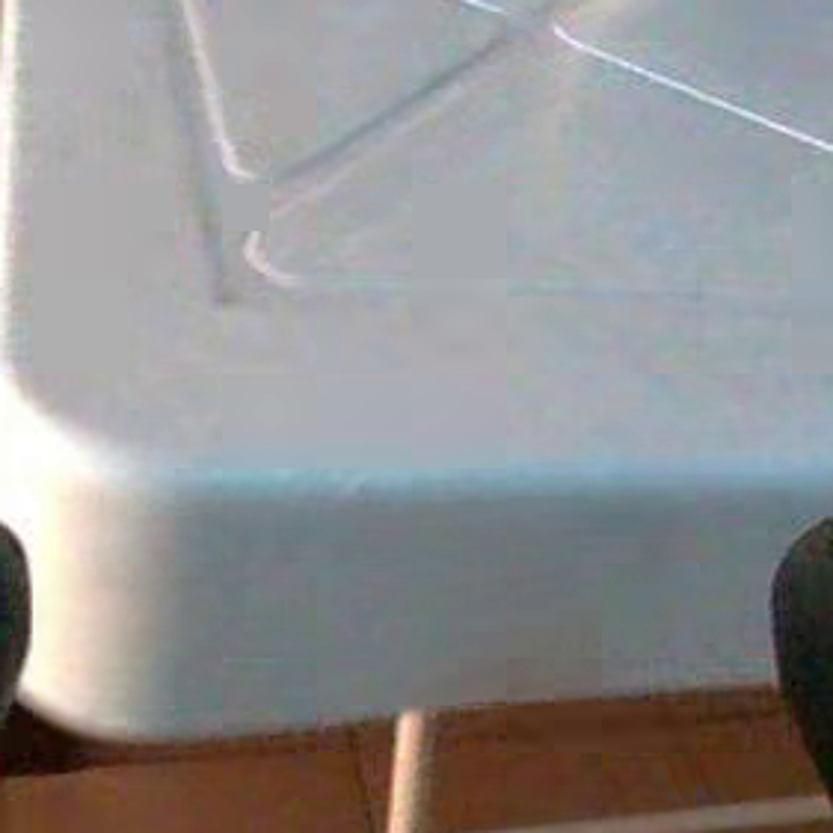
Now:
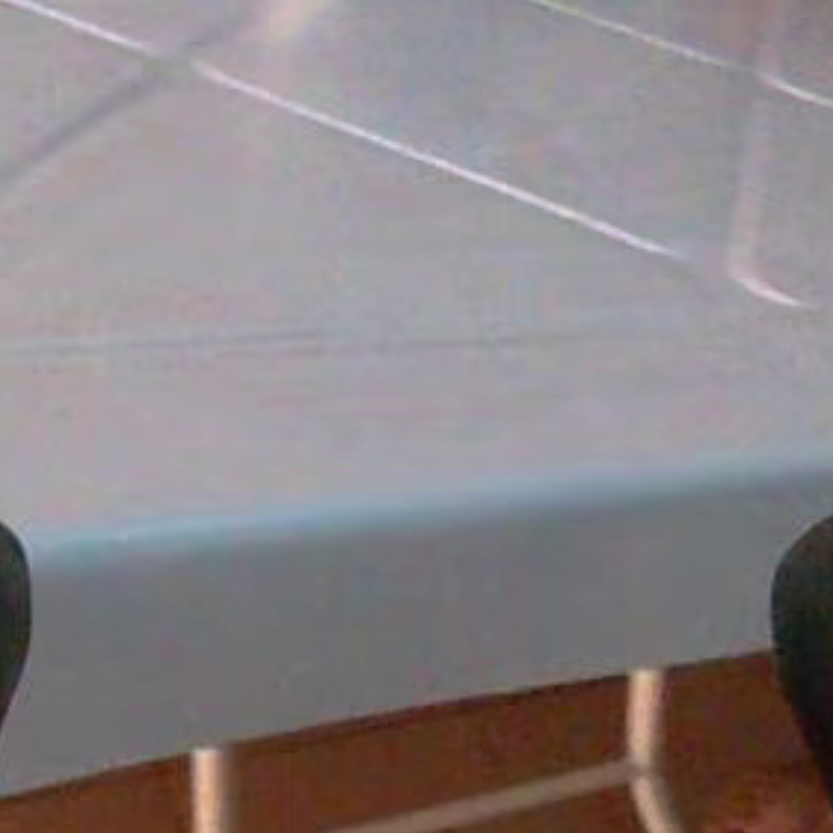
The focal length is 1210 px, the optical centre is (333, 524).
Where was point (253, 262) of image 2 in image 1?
[623, 221]
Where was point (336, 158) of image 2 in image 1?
[696, 125]
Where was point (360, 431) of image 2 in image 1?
[746, 392]
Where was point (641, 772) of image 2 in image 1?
out of view
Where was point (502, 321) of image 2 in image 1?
out of view
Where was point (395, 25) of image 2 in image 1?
out of view
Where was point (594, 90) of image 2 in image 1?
out of view
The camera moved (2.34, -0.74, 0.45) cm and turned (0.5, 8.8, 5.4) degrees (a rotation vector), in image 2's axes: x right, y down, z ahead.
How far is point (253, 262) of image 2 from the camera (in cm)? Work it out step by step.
Same point in image 1: (623, 221)
Lens distortion: small
Without the rotation = (623, 221) rotated by (-0.5, -8.8, -5.4) degrees = (404, 222)
Disparity in x = 404 - 253 = 151 px
Pixels from centre = 404 - 333 = 71 px
Depth = (focal length * move right - pixels from centre * move ahead) / disparity = (1210 * 2.34 - 71 * 0.45) / 151 = (2831.4 - 31.95) / 151 = 2799.45 / 151 = 18.5 cm
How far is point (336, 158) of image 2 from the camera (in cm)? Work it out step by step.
Same point in image 1: (696, 125)
Lens distortion: small
Without the rotation = (696, 125) rotated by (-0.5, -8.8, -5.4) degrees = (464, 126)
Disparity in x = 464 - 336 = 128 px
Pixels from centre = 464 - 333 = 131 px
Depth = (focal length * move right - pixels from centre * move ahead) / disparity = (1210 * 2.34 - 131 * 0.45) / 128 = (2831.4 - 58.95) / 128 = 2772.45 / 128 = 21.7 cm
